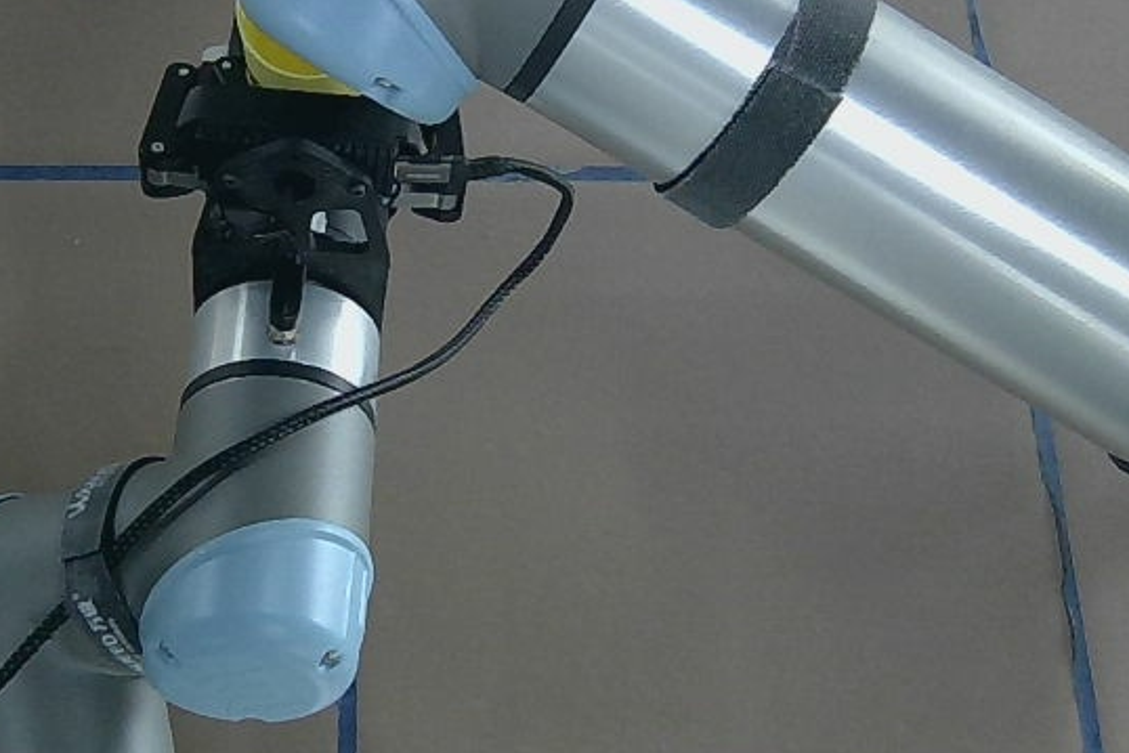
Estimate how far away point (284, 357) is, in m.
0.537
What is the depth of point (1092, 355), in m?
0.405
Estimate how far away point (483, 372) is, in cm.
85.2
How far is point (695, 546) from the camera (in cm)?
82.0
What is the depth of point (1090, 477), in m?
0.829
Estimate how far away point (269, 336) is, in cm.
54.3
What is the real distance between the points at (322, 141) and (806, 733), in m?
0.457
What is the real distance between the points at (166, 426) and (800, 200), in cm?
50.8
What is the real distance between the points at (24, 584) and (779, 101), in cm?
31.4
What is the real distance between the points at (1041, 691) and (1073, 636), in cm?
3.5
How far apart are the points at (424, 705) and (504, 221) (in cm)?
29.1
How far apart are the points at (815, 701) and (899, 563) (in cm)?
9.4
